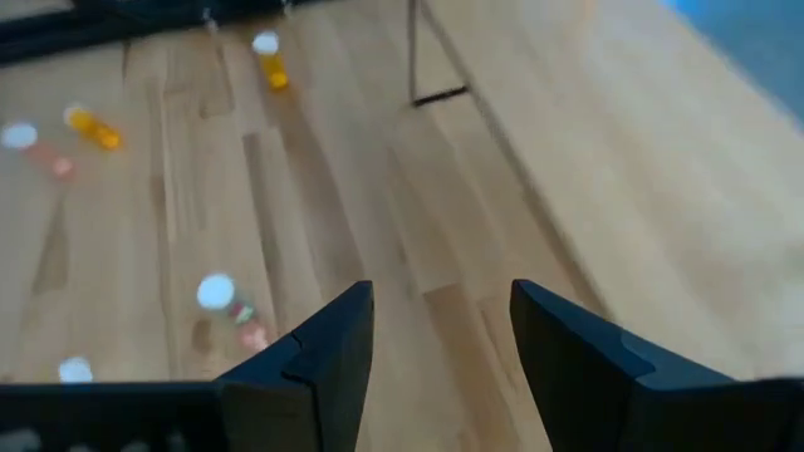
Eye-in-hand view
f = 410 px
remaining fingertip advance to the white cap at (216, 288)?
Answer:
The white cap at (216, 288) is 18.3 cm ahead.
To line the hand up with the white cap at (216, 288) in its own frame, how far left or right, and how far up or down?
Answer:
Move the gripper 16.1 cm to the left and 10.1 cm down.
